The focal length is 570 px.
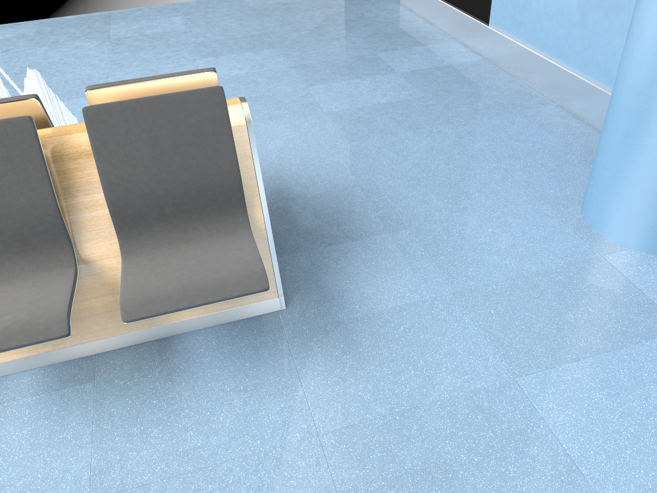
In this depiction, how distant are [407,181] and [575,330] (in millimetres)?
1282

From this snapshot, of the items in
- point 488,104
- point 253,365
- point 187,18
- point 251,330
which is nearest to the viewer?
point 253,365

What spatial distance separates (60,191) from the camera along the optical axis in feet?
6.76

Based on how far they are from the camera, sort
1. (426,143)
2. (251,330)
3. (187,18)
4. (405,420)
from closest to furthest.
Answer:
(405,420)
(251,330)
(426,143)
(187,18)

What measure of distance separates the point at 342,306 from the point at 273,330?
0.31 m

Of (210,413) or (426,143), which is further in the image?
(426,143)

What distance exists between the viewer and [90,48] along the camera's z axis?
5.34 metres

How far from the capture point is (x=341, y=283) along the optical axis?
8.25ft

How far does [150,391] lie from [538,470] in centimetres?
136

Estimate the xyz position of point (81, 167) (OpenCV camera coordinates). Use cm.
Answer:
(-89, -28, 206)

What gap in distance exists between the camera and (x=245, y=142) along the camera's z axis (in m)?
2.18

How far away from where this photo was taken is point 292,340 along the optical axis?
88.8 inches

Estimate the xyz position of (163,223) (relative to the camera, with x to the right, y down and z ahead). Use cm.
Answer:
(-62, -9, 214)

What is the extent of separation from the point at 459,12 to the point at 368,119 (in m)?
1.79

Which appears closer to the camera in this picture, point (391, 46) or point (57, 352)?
point (57, 352)

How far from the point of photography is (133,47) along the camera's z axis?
5.29 metres

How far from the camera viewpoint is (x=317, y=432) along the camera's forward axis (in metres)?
1.92

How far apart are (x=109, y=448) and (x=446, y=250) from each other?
163 cm

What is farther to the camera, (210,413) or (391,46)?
(391,46)

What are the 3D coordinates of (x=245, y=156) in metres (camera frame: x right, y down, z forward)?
(-0.32, -0.34, 2.19)

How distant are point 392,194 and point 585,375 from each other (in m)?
1.39

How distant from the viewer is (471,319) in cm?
230

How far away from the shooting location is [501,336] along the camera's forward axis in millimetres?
2222
